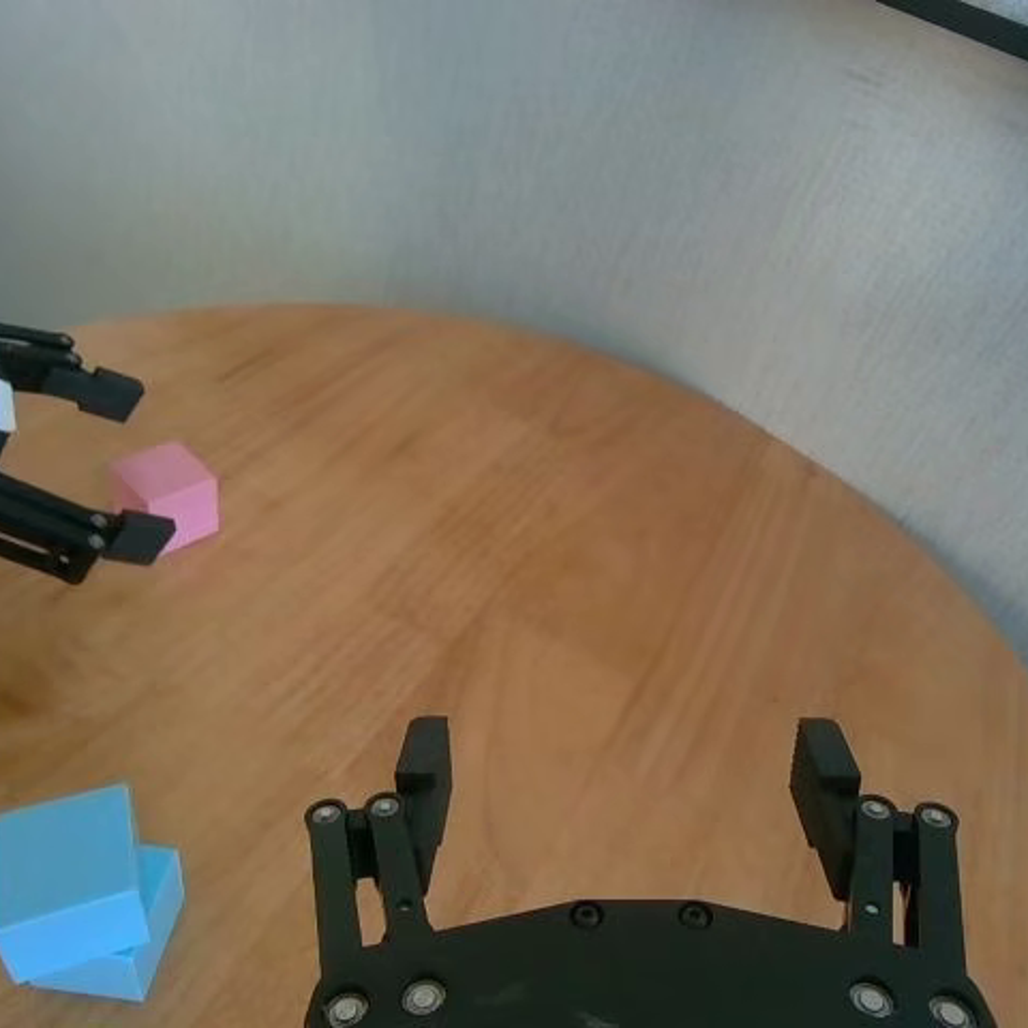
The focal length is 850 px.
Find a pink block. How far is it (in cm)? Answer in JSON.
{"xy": [161, 480], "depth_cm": 34.0}
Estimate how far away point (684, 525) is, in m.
0.453
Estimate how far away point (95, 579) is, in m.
0.334
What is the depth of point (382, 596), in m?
0.365
